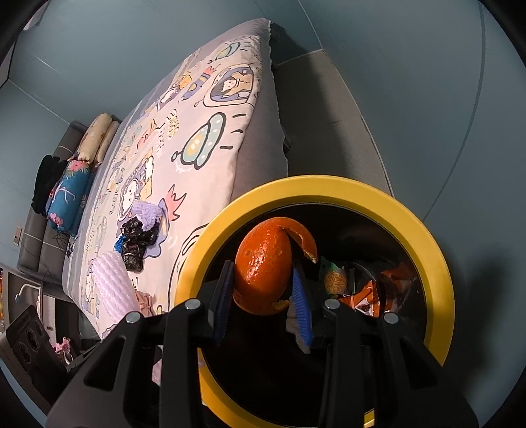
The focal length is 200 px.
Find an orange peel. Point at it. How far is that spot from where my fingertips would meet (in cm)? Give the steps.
Where the fingertips would meet: at (264, 270), depth ≈ 12.9 cm
Orange peel: at (263, 263), depth ≈ 10.9 cm
Ahead = object depth - fingertip depth = 10.9 - 12.9 = -2.0 cm
Right of the fingertips ≈ -0.1 cm
Down from the fingertips ≈ -0.9 cm
Distance = √(ahead² + right² + down²) = √((-2.0)² + (-0.1)² + (-0.9)²) = 2.2 cm
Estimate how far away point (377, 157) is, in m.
0.68
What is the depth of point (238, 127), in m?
0.40
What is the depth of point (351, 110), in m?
0.82
